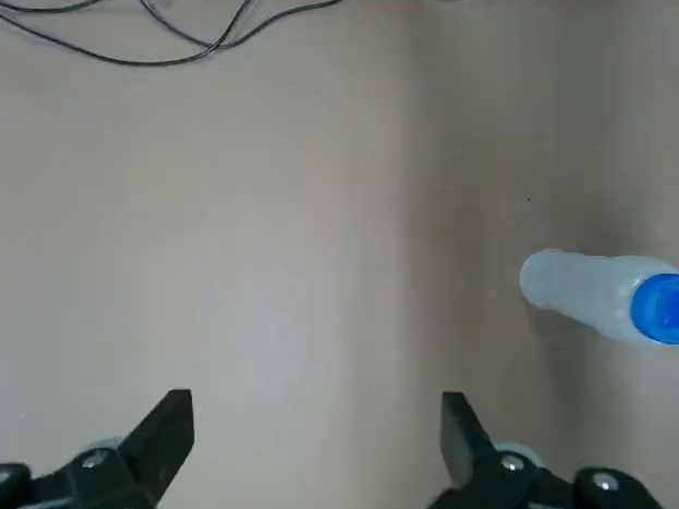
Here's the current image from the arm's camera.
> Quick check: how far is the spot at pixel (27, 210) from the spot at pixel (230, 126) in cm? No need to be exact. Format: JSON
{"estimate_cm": 32}
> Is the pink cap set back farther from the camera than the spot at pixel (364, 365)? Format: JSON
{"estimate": null}
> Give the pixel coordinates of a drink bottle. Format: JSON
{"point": [602, 298]}
